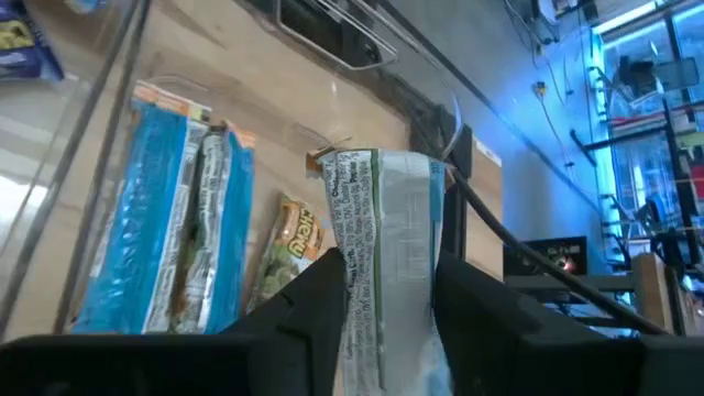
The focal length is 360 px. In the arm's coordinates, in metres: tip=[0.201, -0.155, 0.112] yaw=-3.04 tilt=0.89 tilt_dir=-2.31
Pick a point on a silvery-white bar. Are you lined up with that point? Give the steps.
Silvery-white bar: pixel (384, 238)
Spot straight below the gripper: (229, 262)
Offset right in the picture ~ -0.012 m, after correcting for the viewing angle (in raw pixels, the point is right of the landing spot)
Offset up in the picture ~ 0.006 m
Picture right, in the arm's axes = (cos(yaw), sin(yaw)) = (cos(-3.04), sin(-3.04)) = (-0.995, -0.101)
Picture up, in the arm's axes = (-sin(yaw), cos(yaw)) = (0.101, -0.995)
Move = offset right * picture right + offset up * picture up = -0.012 * (-0.995, -0.101) + 0.006 * (0.101, -0.995) = (0.013, -0.005) m
Target = tip + move = (0.201, -0.155) + (0.013, -0.005) = (0.214, -0.160) m
Length of the move = sqrt(0.013**2 + (-0.005)**2) = 0.014 m
Lined up (within 0.02 m)? 0.014 < 0.02, so yes
